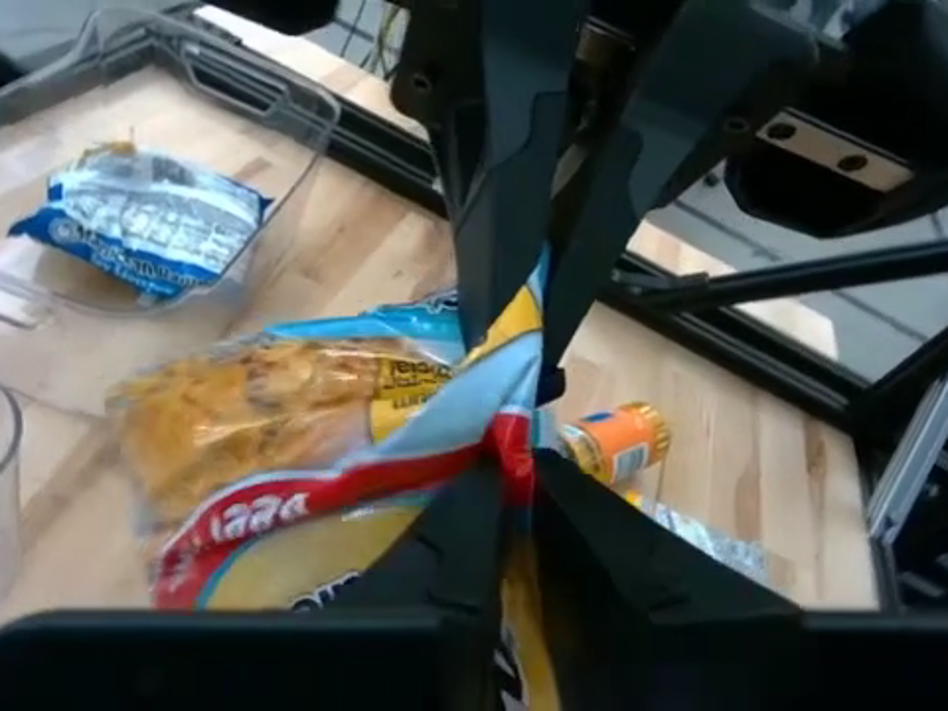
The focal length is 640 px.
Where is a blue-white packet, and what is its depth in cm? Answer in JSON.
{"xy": [145, 218], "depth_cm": 40.0}
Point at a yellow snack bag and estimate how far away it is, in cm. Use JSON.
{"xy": [295, 427], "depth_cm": 12.0}
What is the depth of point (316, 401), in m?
0.122
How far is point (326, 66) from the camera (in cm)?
66.9
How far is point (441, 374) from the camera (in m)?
0.120
